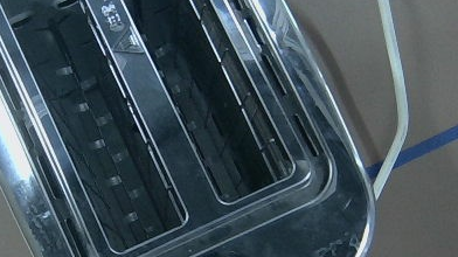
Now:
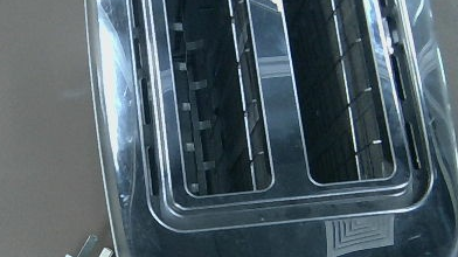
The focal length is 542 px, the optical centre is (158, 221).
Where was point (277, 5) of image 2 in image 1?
[138, 45]
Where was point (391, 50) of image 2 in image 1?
[260, 50]
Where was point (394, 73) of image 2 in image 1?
[268, 72]
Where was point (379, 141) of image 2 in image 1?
[274, 140]
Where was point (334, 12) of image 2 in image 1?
[201, 21]
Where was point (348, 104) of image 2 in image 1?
[240, 106]
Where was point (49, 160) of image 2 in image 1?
out of view
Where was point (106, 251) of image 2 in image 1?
out of view
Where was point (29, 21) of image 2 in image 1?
out of view
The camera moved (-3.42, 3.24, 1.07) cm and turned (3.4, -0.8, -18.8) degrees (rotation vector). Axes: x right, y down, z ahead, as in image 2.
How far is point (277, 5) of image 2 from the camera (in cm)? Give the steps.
Match in image 1: (138, 45)
Lens distortion: small
Corrected for the turn = (138, 45) rotated by (-3.4, 0.8, 18.8) degrees = (197, 83)
Parallax in x = 197 - 277 = -80 px
Pixels from centre = 197 - 158 = 39 px
Depth = (focal length × move right - pixels from centre × move ahead) / parallax = (542 × (-3.42) - 39 × 1.07) / (-80) = (-1853.64 - 41.73) / (-80) = -1895.37 / (-80) = 23.7 cm
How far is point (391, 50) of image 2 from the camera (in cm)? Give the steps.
Match in image 1: (260, 50)
Lens distortion: small
Corrected for the turn = (260, 50) rotated by (-3.4, 0.8, 18.8) degrees = (310, 126)
Parallax in x = 310 - 391 = -81 px
Pixels from centre = 310 - 158 = 152 px
Depth = (focal length × move right - pixels from centre × move ahead) / parallax = (542 × (-3.42) - 152 × 1.07) / (-81) = (-1853.64 - 162.64) / (-81) = -2016.28 / (-81) = 24.9 cm
